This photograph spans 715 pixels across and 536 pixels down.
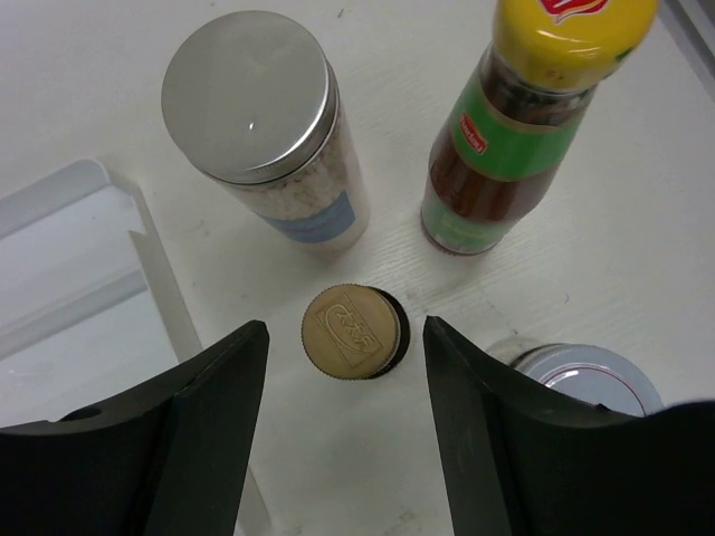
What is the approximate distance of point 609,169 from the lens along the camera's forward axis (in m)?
0.277

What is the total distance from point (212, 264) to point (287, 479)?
14.4 centimetres

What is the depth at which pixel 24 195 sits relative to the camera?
27.8cm

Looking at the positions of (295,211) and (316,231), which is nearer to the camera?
(295,211)

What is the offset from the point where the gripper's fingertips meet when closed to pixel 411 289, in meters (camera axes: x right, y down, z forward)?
(0.038, -0.008, 0.128)

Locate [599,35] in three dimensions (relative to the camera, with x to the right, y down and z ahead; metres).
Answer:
(0.051, -0.050, 0.091)

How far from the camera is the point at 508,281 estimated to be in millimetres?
272

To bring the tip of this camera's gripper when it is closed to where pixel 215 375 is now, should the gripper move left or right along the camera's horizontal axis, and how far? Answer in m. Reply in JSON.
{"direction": "left", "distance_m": 0.027}

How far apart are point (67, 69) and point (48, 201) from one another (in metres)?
0.108

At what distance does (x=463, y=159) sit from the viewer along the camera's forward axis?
155mm

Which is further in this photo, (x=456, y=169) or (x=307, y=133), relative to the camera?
(x=456, y=169)

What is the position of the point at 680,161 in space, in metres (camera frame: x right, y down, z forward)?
(0.203, -0.070, 0.274)

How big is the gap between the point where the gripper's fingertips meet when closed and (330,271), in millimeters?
136

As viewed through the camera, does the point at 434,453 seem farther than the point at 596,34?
Yes

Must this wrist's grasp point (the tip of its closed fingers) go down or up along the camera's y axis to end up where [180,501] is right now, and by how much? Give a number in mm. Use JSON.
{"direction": "down", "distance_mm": 22}

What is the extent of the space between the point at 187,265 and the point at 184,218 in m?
0.033

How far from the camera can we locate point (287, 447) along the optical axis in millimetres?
269

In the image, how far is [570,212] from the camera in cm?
27.5

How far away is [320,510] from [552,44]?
264 mm

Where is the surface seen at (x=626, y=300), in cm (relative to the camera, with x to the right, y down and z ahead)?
(16.2, 1.8, 26.4)

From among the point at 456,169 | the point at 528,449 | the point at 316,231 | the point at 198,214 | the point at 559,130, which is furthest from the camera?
the point at 198,214

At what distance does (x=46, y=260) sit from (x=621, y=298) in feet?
1.239

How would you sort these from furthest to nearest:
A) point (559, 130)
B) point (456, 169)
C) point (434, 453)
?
point (434, 453) > point (456, 169) > point (559, 130)

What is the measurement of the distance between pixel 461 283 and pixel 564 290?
0.205 feet

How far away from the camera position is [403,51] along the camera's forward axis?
302 millimetres

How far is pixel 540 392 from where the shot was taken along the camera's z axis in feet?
0.271

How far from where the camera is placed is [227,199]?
0.297 m
